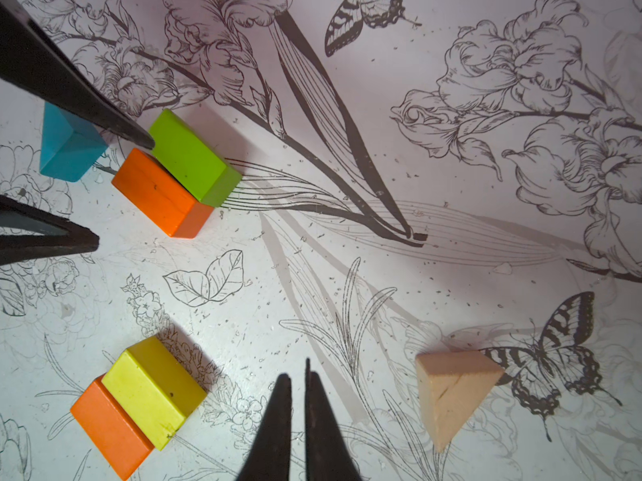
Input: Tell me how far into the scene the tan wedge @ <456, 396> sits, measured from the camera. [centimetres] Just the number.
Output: 16.2
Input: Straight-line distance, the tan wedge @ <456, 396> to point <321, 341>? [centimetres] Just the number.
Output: 8.4
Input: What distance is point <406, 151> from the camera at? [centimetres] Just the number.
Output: 19.6
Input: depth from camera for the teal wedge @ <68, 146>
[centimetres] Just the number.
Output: 18.2
